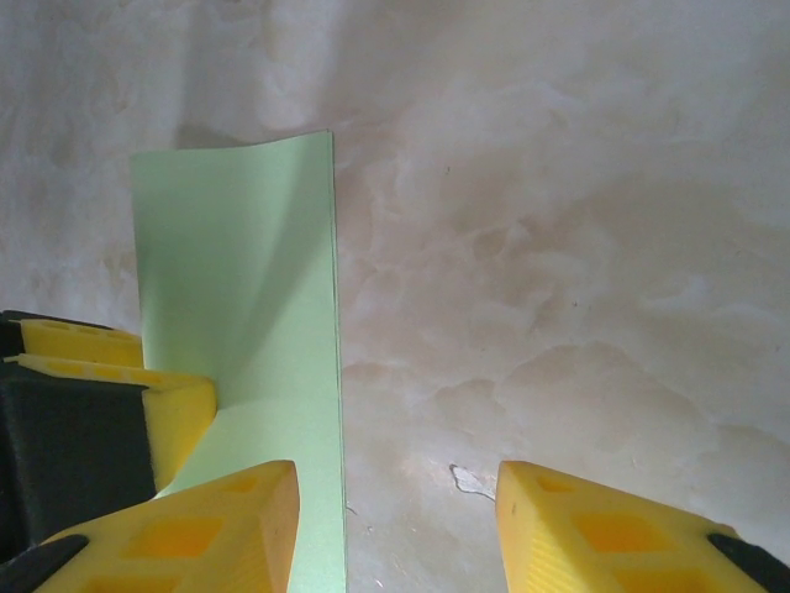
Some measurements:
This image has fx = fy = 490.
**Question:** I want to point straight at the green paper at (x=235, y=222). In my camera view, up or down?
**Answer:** Up.

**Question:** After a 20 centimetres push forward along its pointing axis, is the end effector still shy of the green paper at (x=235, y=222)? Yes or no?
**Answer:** No.

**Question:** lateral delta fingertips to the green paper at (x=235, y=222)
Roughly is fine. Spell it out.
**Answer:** Left: six centimetres.

